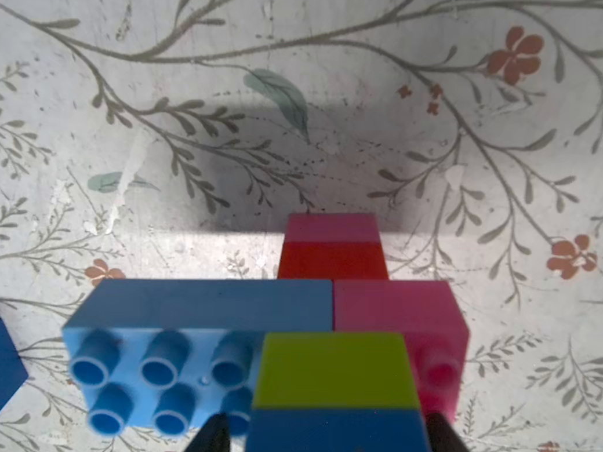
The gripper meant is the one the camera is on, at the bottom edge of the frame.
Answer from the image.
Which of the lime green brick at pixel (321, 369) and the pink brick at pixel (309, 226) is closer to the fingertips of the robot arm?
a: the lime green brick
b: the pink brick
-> a
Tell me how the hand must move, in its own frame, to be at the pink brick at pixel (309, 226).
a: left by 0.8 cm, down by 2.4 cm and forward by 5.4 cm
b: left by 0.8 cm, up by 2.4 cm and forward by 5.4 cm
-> b
